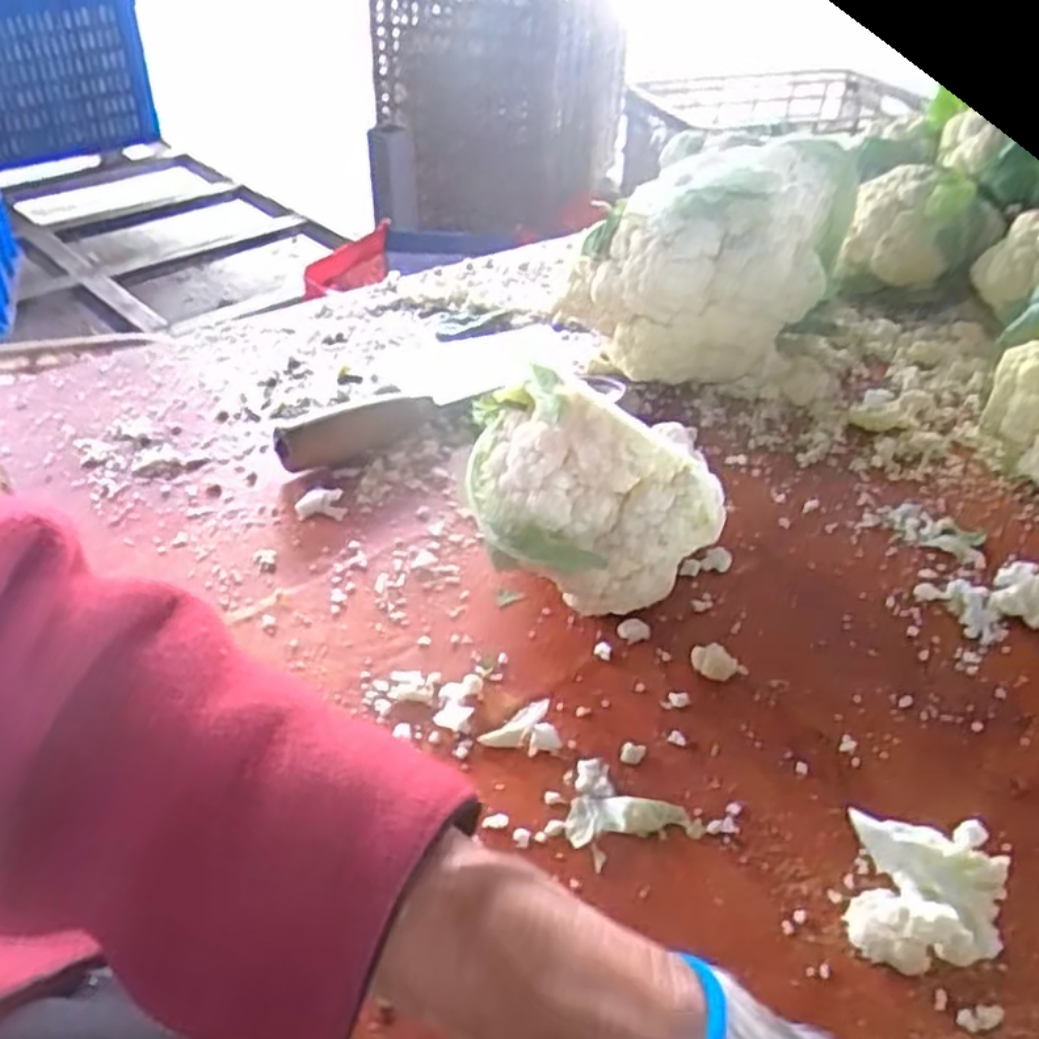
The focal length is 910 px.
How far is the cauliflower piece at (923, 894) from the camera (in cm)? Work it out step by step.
Endpoints: (909, 823), (909, 976)
Real size ≈ 5.2 cm
Size in pixels = 976 − 823 = 153 px
Depth = focal length × real size ÷ size in pixels = 910 × 5.2 ÷ 153 = 30.9 cm
